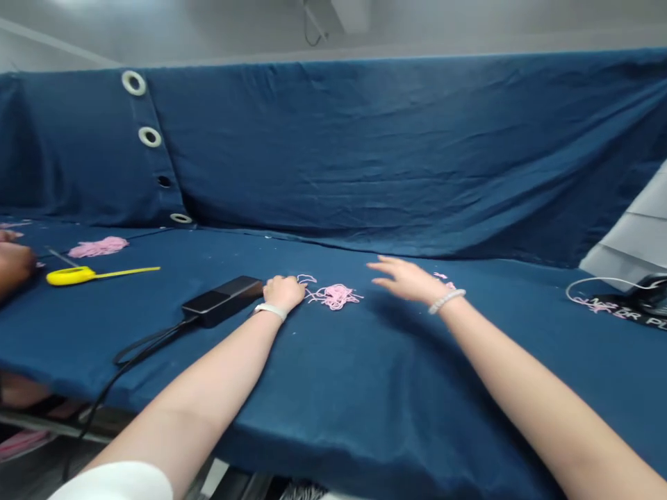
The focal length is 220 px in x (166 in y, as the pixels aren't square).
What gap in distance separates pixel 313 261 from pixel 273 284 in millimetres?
211

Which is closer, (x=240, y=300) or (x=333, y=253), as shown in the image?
(x=240, y=300)

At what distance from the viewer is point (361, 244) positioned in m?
0.779

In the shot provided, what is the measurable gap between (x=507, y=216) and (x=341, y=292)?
0.568 meters

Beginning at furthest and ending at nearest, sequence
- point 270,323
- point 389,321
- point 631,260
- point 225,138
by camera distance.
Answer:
point 225,138
point 631,260
point 389,321
point 270,323

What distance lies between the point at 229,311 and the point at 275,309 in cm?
9.2

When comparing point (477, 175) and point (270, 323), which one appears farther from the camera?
point (477, 175)

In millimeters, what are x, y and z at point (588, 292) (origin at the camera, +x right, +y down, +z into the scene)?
(692, 154, 513)

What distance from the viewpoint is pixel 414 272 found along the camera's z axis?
0.334 metres

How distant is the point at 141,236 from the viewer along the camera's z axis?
0.902m

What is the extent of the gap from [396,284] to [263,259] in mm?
472

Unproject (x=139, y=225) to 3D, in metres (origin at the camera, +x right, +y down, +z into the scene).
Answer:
(-0.784, -0.133, 1.000)

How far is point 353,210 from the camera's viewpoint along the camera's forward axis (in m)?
0.728

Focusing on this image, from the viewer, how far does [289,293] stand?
0.435 metres

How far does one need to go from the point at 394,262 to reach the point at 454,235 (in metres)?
0.403

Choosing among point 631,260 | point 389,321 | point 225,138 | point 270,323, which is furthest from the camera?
point 225,138

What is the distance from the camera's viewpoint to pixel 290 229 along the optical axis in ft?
3.187

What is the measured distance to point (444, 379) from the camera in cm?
27.9

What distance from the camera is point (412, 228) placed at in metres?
0.706

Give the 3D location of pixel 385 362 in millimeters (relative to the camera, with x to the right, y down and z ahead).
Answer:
(77, 218, 311)

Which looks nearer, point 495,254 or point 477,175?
point 477,175

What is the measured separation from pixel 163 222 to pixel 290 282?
2.687 feet

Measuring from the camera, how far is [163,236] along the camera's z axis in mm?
919
